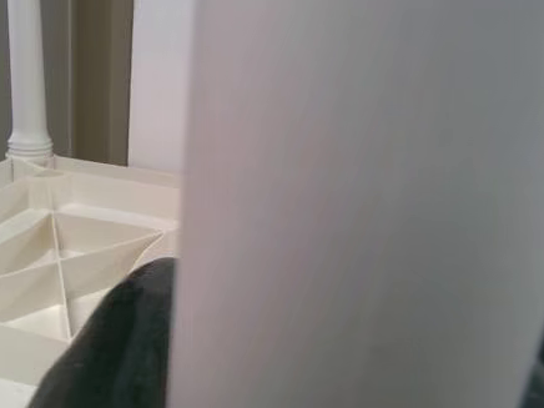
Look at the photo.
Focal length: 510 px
- which nearer the surface at x=16, y=87 or the surface at x=300, y=43: the surface at x=300, y=43
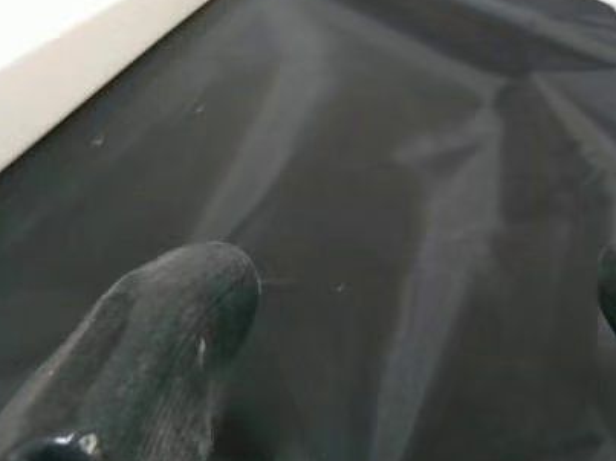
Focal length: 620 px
- which nearer the surface at x=243, y=313 or the surface at x=301, y=164: the surface at x=243, y=313
